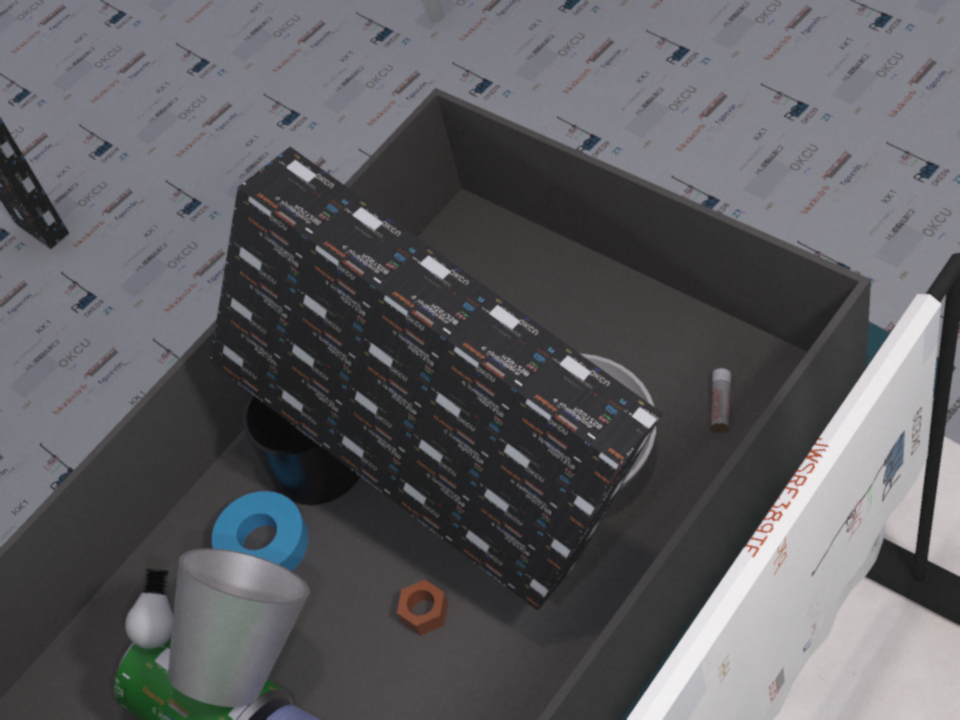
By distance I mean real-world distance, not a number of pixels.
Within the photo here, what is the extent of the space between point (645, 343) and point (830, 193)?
3.978ft

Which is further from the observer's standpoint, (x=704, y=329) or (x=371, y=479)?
(x=704, y=329)

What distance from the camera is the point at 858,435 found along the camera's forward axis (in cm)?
76.4

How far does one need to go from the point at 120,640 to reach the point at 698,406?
0.474m

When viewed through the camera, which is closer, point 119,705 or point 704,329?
point 119,705

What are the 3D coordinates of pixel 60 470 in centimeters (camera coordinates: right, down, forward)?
(-62.0, 16.3, 232.3)

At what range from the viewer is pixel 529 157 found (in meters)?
1.273

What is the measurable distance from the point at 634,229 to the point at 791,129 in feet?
4.232

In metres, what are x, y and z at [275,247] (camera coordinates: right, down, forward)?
(-0.129, -0.071, 0.995)

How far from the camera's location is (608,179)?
4.011ft

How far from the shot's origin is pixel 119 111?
2747 mm

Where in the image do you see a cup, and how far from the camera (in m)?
(228, 626), 0.998 m

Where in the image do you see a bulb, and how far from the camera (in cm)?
[151, 613], 107.0 cm

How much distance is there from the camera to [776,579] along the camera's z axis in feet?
2.460

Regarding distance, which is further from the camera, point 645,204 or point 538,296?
point 538,296

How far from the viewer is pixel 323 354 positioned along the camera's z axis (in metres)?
1.036

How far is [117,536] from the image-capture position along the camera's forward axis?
3.939 feet

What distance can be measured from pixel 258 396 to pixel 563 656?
28.4cm

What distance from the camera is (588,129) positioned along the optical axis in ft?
8.322
